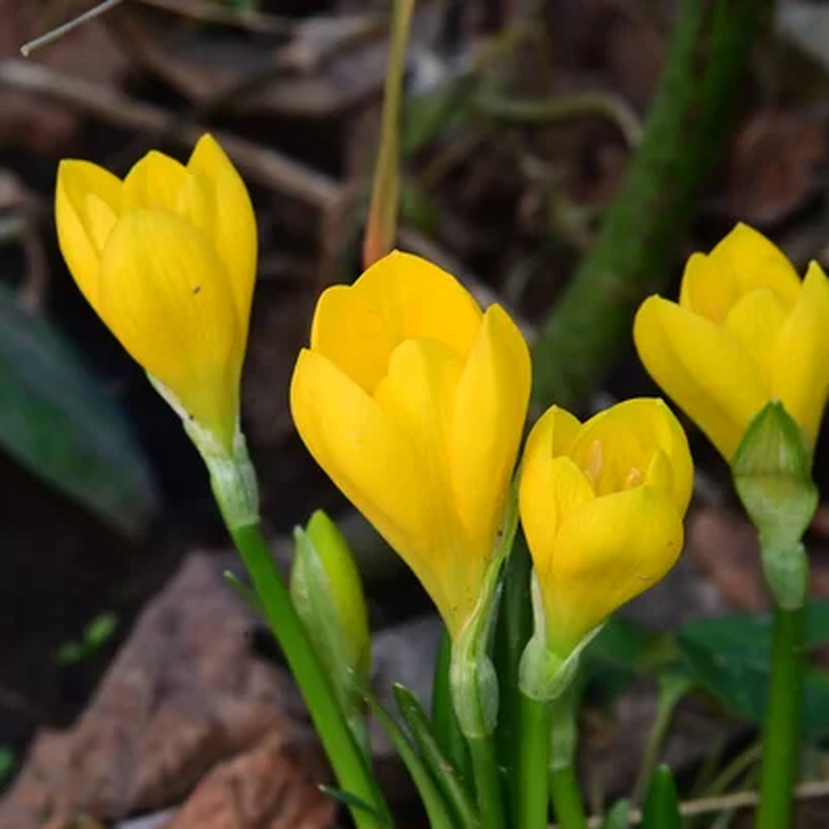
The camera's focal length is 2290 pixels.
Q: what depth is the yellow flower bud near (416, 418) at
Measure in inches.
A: Somewhere near 11.1 in.
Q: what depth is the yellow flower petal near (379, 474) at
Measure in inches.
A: Somewhere near 11.1 in.
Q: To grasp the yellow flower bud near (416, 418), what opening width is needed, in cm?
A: 2.9 cm
